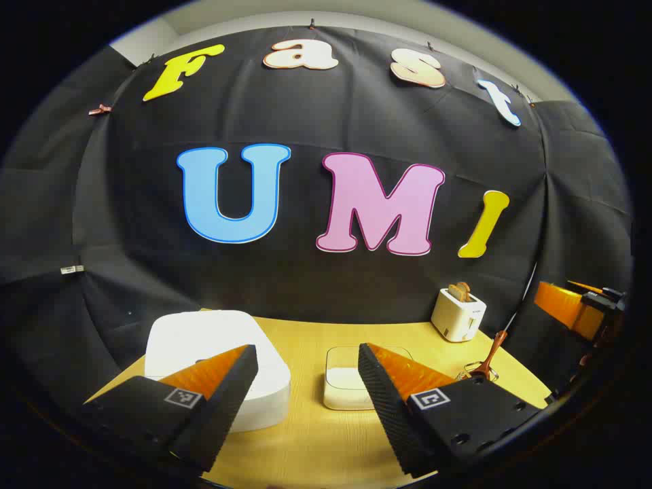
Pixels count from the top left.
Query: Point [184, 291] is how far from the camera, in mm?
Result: 654 millimeters
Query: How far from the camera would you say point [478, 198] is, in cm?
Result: 58.5 centimeters
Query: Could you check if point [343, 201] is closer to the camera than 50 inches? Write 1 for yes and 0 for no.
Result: 1
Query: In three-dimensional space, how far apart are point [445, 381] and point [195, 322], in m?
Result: 0.506 meters
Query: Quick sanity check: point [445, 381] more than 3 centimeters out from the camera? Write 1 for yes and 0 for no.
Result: 1
